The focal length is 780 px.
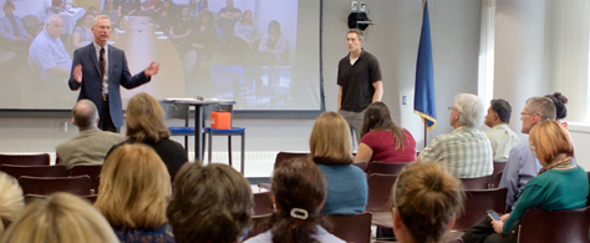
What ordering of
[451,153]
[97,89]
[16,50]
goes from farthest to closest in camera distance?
[16,50]
[97,89]
[451,153]

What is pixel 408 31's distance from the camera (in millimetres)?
11089

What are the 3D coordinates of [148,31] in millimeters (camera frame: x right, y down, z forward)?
(-1794, -1101, 9798)

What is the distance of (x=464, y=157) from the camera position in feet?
17.0

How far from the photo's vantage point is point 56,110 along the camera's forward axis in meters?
9.59

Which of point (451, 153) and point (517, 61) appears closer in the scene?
point (451, 153)

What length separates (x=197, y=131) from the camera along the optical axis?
8071mm

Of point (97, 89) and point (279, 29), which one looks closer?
point (97, 89)

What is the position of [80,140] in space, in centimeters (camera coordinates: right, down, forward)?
(-145, 13, 537)

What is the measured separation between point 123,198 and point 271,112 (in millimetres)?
7791

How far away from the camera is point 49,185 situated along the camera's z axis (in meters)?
4.57

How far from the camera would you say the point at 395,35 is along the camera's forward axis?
11.0 metres

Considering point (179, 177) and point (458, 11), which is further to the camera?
point (458, 11)

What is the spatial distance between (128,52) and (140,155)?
7.30m

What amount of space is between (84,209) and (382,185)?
383 centimetres

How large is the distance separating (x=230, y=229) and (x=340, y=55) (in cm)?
884

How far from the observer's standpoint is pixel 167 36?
988 cm

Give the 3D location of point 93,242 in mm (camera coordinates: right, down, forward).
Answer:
(-284, 172, 1120)

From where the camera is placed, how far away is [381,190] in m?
4.90

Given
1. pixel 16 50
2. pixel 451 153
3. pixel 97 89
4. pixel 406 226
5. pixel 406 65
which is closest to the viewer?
pixel 406 226

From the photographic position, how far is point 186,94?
33.0ft

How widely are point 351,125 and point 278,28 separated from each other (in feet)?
7.92

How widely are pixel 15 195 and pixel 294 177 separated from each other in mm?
965
